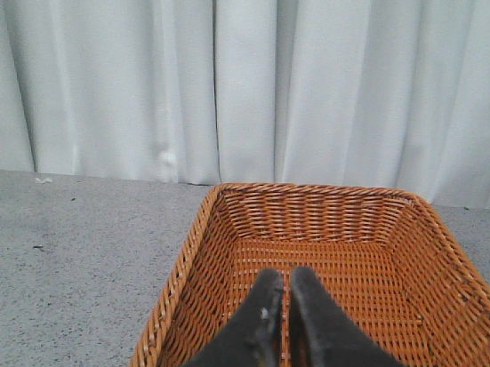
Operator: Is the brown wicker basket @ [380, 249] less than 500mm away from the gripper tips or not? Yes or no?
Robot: Yes.
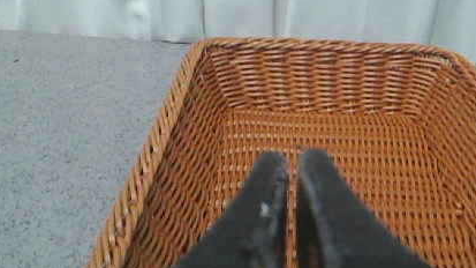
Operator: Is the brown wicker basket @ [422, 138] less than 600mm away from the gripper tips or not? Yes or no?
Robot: Yes.
